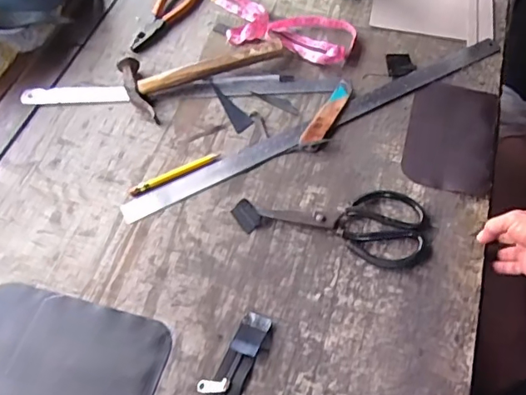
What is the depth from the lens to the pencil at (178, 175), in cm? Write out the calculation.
Edge pixels: (128, 194), (219, 155)
True size across the view ≈ 13.1 cm
Size in pixels = √((219 - 128)² + (194 - 155)²) = 99 px
Focal length ≈ 520 px
Depth = focal length · true size / size in pixels = 520 · 13.1 / 99 = 68.8 cm
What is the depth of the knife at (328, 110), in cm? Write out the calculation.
Edge pixels: (347, 82), (302, 148)
True size across the view ≈ 11.5 cm
Size in pixels = √((347 - 302)² + (148 - 82)²) = 80 px
Depth = focal length · true size / size in pixels = 520 · 11.5 / 80 = 74.8 cm
